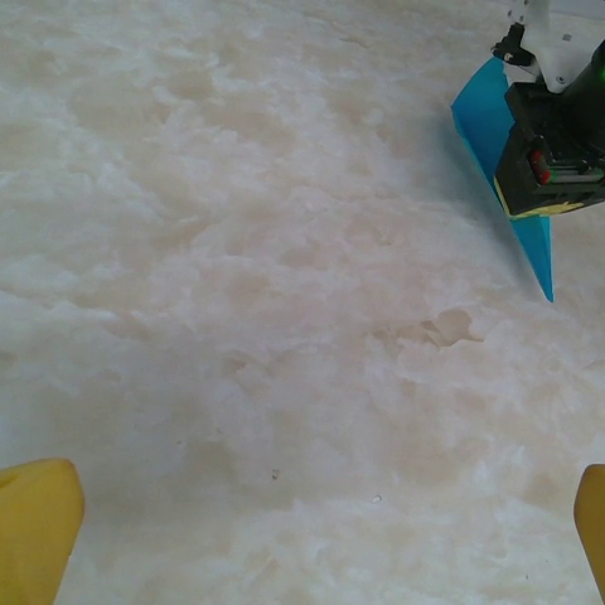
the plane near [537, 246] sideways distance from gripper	right: 15.3cm
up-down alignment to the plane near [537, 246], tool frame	down: 4.7cm
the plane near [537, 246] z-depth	36.2cm
